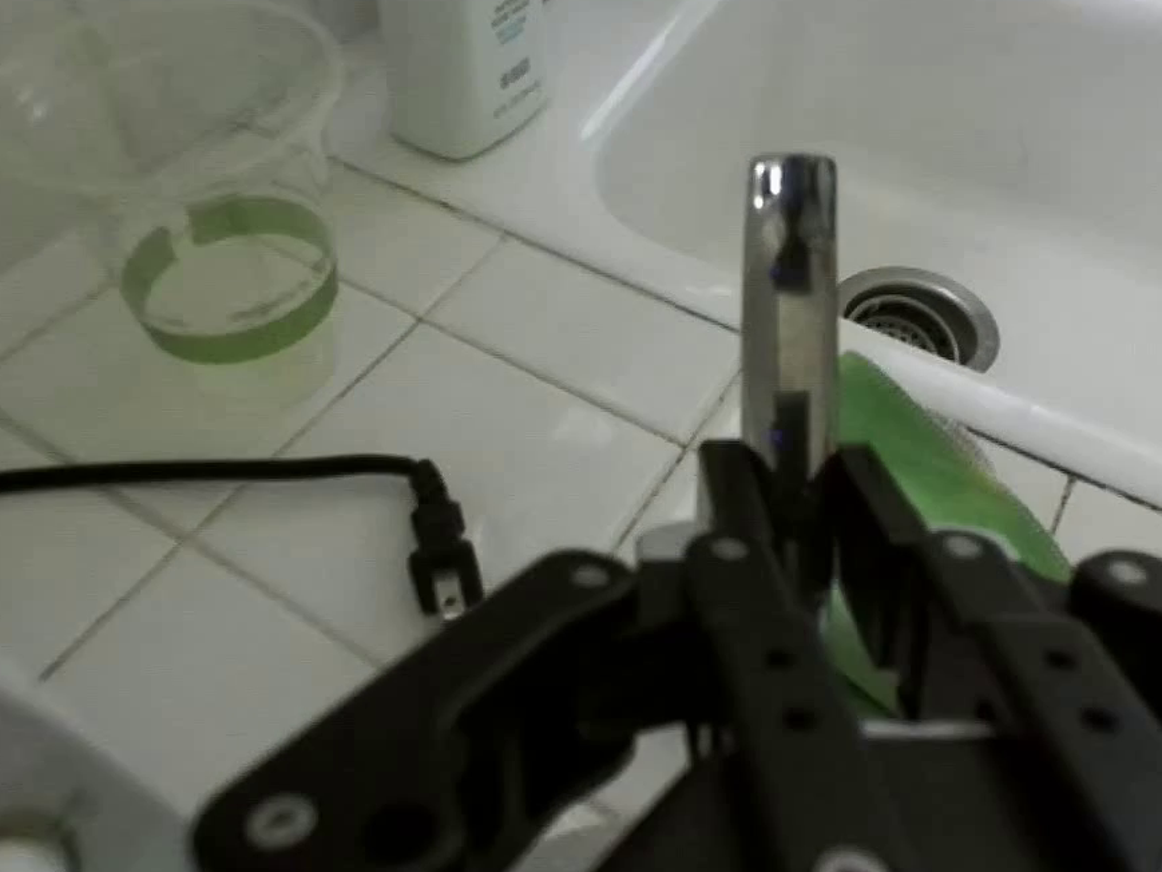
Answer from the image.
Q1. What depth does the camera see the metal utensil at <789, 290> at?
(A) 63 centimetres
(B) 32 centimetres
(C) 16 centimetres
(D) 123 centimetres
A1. (C)

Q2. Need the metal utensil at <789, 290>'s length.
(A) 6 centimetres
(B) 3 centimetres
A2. (A)

